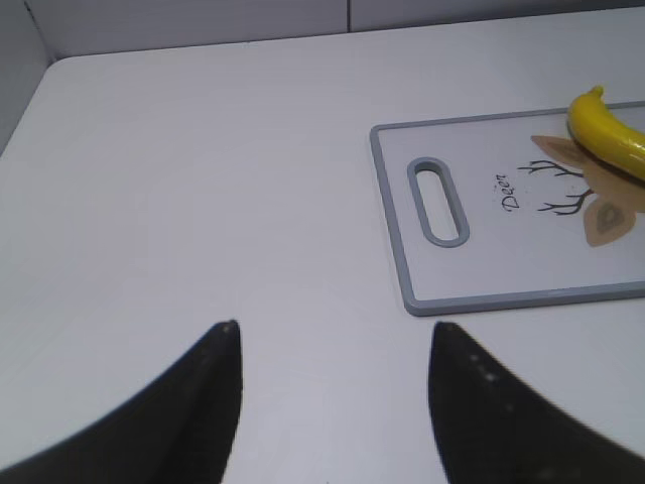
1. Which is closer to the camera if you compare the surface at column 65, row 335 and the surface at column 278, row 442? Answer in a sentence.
The surface at column 278, row 442 is nearer the lens.
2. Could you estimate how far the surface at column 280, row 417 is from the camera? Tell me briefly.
0.336 m or so.
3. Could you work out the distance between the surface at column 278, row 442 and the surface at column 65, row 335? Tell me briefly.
Estimated: 0.189 m.
